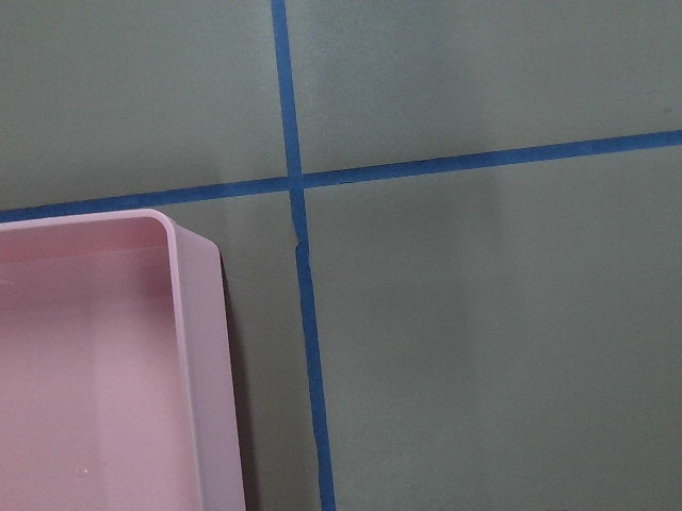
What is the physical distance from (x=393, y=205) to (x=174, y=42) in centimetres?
20.0

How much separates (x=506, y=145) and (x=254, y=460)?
0.938ft

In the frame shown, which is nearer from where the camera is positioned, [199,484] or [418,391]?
[199,484]

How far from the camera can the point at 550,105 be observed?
0.345m

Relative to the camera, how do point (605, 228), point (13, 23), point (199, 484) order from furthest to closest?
point (13, 23) → point (605, 228) → point (199, 484)

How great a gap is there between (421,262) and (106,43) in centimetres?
28.1

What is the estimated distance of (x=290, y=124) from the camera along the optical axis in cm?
35.4

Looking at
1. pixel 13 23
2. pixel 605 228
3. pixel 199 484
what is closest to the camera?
pixel 199 484

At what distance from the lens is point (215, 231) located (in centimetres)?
35.5

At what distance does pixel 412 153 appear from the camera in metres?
0.350

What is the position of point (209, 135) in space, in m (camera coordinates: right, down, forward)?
(-0.096, -0.086, 0.357)

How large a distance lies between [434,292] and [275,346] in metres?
0.119

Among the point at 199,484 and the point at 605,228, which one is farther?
the point at 605,228

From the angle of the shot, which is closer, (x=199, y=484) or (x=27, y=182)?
(x=199, y=484)

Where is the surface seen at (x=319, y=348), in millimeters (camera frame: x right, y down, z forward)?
(-16, 67, 350)

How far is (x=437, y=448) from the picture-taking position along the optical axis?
34.4 centimetres

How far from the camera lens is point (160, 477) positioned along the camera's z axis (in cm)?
35.1

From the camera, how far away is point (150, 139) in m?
0.359

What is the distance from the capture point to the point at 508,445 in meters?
0.342

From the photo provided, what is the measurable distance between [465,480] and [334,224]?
0.661 ft

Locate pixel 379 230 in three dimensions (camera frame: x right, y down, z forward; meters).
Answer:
(0.027, -0.017, 0.350)

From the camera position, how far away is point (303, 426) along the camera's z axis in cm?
34.9

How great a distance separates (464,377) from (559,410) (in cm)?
6.9
